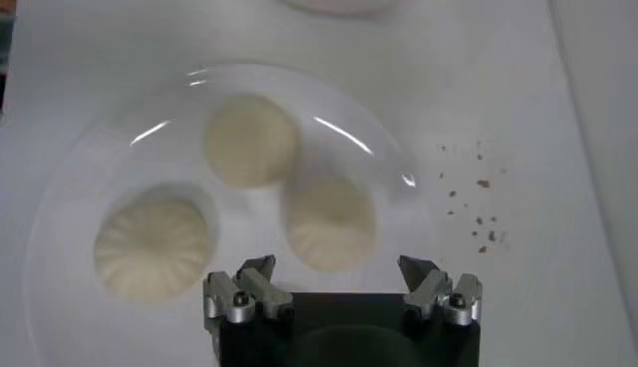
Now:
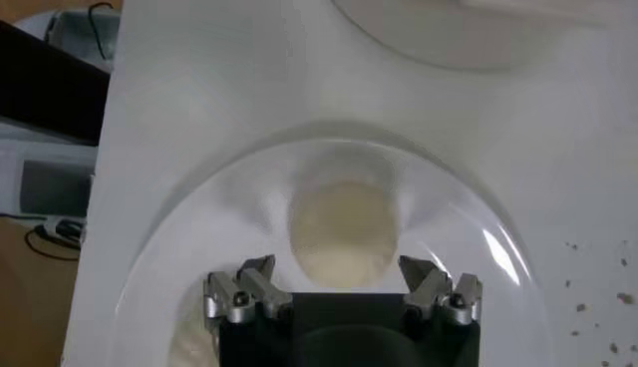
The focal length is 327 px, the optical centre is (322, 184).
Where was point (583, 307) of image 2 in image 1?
[454, 193]
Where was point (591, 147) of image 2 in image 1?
[447, 73]
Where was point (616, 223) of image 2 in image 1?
[471, 128]
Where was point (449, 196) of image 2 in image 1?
[337, 109]
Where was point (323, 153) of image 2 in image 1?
[227, 79]
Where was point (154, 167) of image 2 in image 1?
[68, 104]
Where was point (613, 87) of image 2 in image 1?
[457, 29]
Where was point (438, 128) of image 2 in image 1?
[326, 62]
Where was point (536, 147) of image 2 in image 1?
[406, 74]
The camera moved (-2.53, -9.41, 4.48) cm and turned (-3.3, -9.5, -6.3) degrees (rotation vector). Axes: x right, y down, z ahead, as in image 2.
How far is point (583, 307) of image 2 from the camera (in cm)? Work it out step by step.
Same point in image 1: (454, 193)
Lens distortion: small
Without the rotation = (454, 193) rotated by (3.3, 9.5, 6.3) degrees = (521, 193)
Disparity in y = 193 - 307 = -114 px
Pixels from centre = 193 - 184 = 9 px
Depth = (focal length × move down - pixels from centre × move ahead) / disparity = (327 × (-9.41) - 9 × 4.48) / (-114) = (-3077.07 - 40.32) / (-114) = -3117.39 / (-114) = 27.3 cm
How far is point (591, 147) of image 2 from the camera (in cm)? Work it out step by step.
Same point in image 1: (447, 73)
Lens distortion: small
Without the rotation = (447, 73) rotated by (3.3, 9.5, 6.3) degrees = (532, 60)
Disparity in y = 60 - 147 = -87 px
Pixels from centre = 60 - 184 = -124 px
Depth = (focal length × move down - pixels from centre × move ahead) / disparity = (327 × (-9.41) - (-124) × 4.48) / (-87) = (-3077.07 - (-555.52)) / (-87) = -2521.55 / (-87) = 29.0 cm
